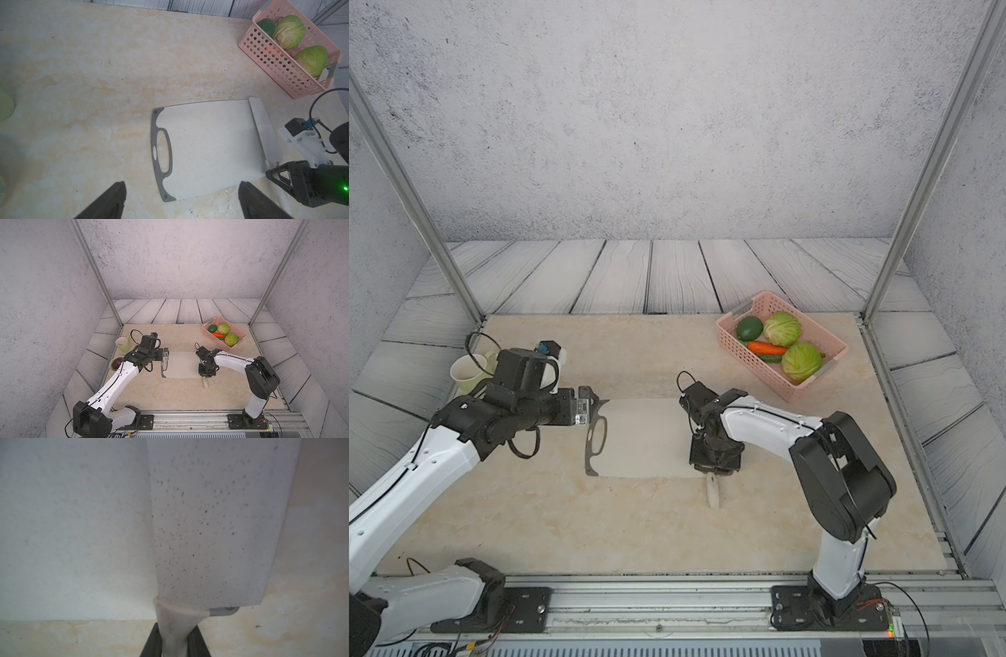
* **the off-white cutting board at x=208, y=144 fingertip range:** 8.8 inches
